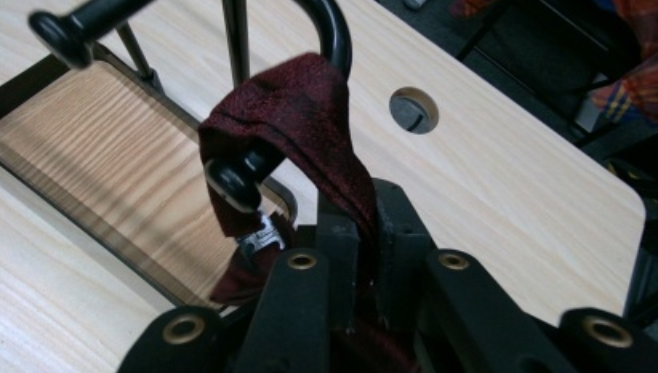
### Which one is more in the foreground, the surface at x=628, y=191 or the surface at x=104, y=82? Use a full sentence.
Between the surface at x=628, y=191 and the surface at x=104, y=82, the lens is nearest to the surface at x=104, y=82.

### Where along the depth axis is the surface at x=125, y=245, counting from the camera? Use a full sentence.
The surface at x=125, y=245 lies at roughly 22.6 cm from the camera.

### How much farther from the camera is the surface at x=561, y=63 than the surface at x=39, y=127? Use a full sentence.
The depth of the surface at x=561, y=63 exceeds that of the surface at x=39, y=127 by 110.9 cm.

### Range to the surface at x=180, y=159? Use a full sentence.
The distance between the lens and the surface at x=180, y=159 is 25.3 cm.

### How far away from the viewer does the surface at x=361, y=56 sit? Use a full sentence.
The camera's distance to the surface at x=361, y=56 comes out to 33.3 cm.

